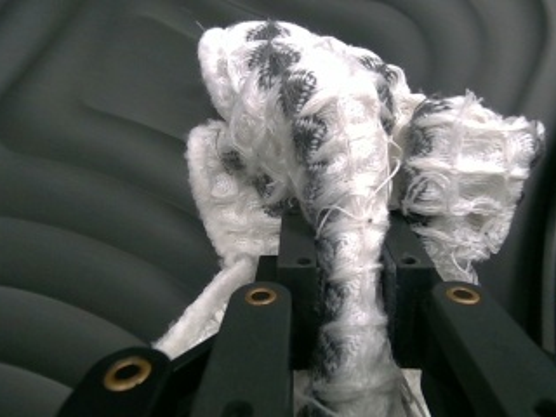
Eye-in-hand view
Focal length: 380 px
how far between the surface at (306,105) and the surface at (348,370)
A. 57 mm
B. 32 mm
A. 57 mm
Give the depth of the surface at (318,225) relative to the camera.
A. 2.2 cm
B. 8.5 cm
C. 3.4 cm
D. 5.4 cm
B. 8.5 cm
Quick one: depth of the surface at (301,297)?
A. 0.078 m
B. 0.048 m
A. 0.078 m
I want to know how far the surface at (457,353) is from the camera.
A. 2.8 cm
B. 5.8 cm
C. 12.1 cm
B. 5.8 cm
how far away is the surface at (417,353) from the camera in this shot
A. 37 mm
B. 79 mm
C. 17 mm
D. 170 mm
B. 79 mm
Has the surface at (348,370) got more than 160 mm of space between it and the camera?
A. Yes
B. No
B. No
